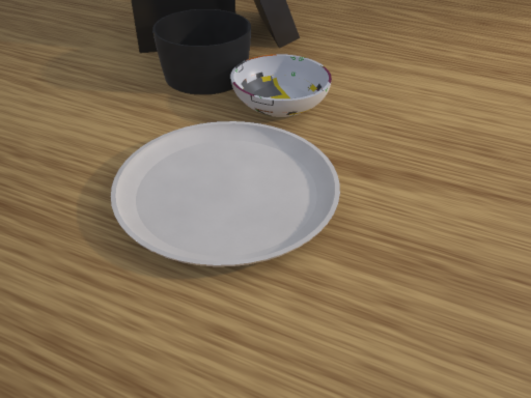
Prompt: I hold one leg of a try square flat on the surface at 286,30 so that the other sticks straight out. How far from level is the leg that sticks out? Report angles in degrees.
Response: approx. 0 deg

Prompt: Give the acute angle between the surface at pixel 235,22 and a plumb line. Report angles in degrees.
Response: approx. 4 deg

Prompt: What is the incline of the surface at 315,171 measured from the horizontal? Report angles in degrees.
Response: approx. 24 deg

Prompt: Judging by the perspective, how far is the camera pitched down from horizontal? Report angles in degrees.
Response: approx. 40 deg

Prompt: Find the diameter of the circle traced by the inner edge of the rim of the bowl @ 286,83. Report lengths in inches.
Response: approx. 3in

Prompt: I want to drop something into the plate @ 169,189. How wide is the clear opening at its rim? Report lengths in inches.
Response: approx. 6in

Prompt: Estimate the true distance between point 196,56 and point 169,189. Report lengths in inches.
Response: approx. 5in

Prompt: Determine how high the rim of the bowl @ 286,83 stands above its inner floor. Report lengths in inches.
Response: approx. 1in

